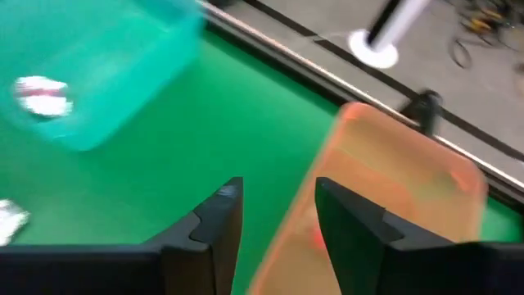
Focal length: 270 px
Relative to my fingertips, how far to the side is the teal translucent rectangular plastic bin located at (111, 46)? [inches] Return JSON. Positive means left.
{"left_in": 7.0}
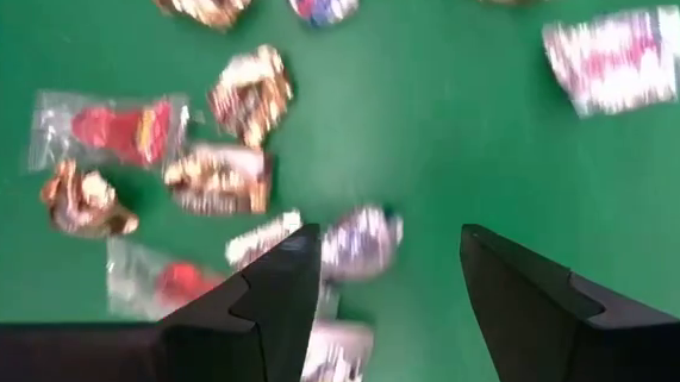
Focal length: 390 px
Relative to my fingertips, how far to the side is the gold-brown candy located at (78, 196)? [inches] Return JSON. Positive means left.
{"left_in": 5.4}
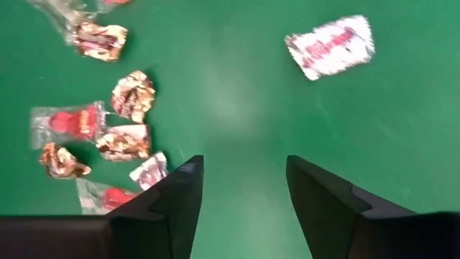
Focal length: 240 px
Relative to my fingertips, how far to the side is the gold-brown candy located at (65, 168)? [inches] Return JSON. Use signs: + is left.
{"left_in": 5.9}
